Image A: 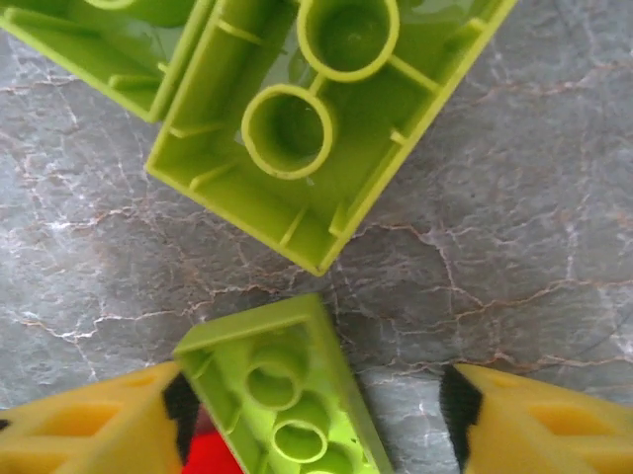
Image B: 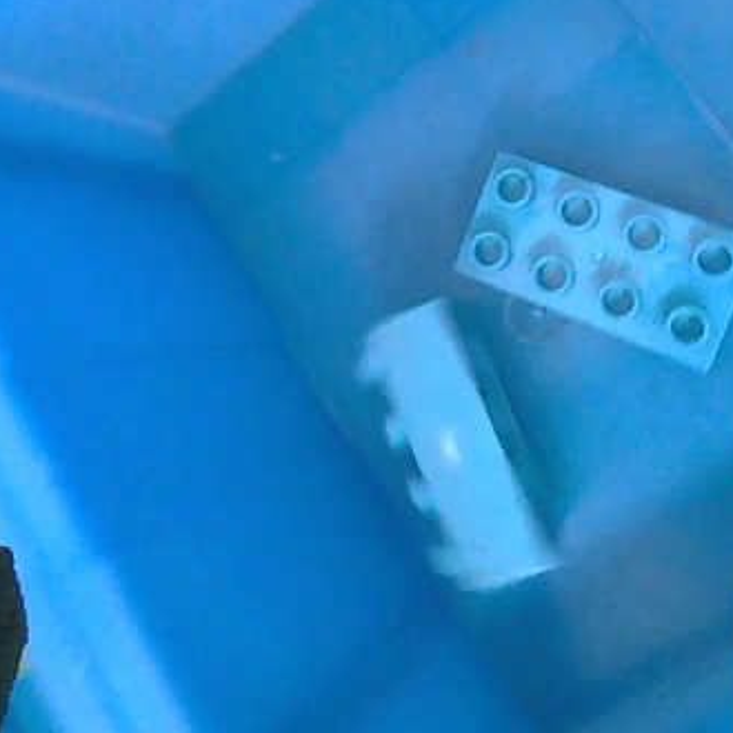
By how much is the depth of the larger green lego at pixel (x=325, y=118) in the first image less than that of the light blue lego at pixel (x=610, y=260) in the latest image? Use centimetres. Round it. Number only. 15
